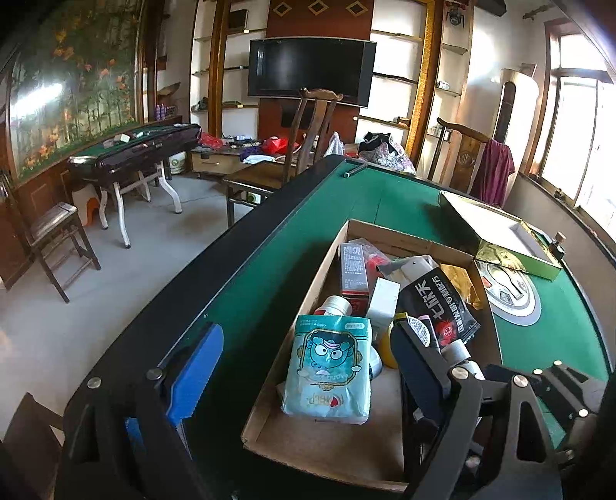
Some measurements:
Range to point (485, 319)?

212 millimeters

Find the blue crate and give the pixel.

not visible

need distance the teal cartoon pouch @ (327, 369) to point (295, 241)

223 millimeters

